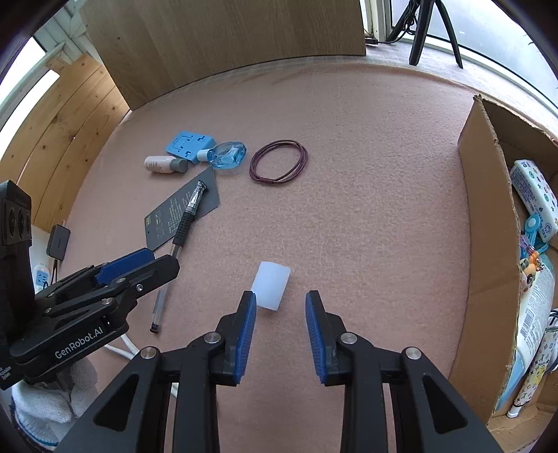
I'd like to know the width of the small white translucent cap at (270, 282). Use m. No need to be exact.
0.02 m.
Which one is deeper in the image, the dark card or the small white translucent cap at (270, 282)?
The dark card.
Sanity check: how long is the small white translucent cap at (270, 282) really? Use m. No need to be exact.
0.03 m.
